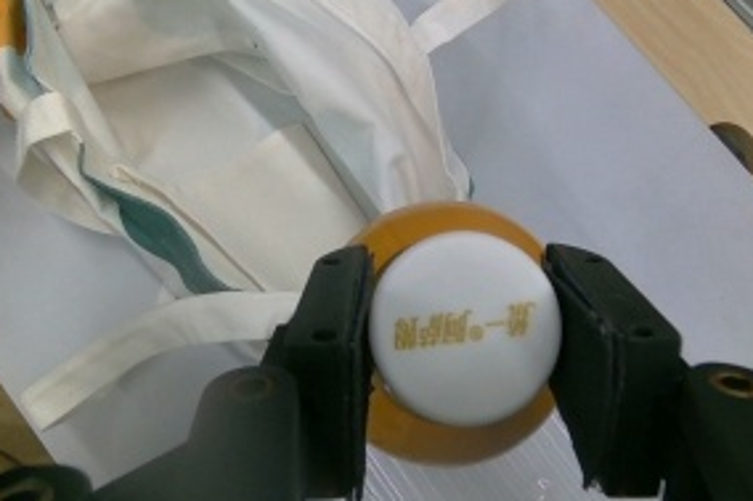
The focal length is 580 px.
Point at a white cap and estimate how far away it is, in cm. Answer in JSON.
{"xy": [465, 319], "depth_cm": 8.8}
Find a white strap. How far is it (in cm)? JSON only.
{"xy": [221, 316], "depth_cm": 26.6}
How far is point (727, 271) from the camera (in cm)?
40.6
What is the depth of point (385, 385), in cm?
8.9
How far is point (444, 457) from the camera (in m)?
0.096
